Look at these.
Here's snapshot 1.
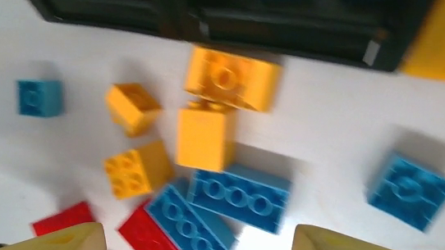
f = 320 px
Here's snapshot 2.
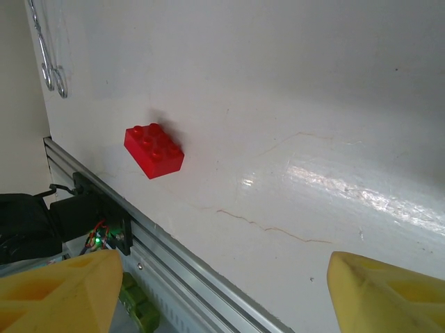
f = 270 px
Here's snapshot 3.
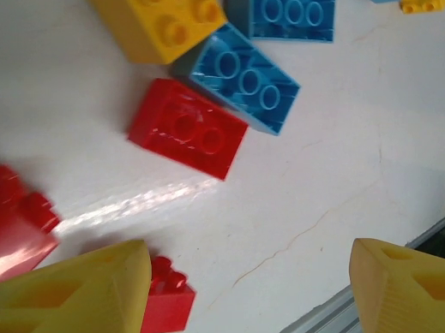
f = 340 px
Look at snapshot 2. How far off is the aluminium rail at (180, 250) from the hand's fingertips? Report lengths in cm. 21 cm
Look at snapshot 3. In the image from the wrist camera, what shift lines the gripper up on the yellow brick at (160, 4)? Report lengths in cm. left 3 cm, up 6 cm
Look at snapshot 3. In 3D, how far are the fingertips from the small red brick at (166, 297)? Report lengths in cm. 8 cm
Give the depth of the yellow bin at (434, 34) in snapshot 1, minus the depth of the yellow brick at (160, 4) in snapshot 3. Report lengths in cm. 2 cm
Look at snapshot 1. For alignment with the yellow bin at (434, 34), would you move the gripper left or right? right
